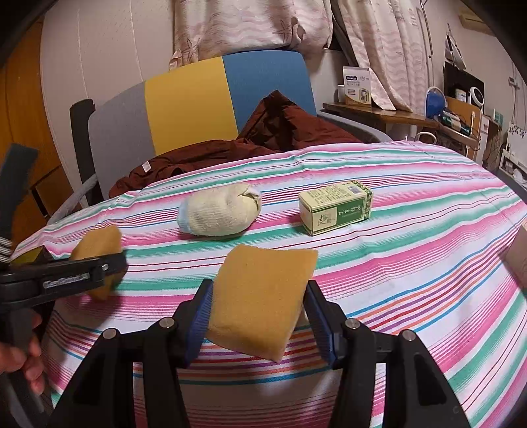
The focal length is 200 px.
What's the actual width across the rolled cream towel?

48 millimeters

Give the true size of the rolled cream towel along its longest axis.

83 millimeters

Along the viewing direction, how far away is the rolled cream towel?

171 millimeters

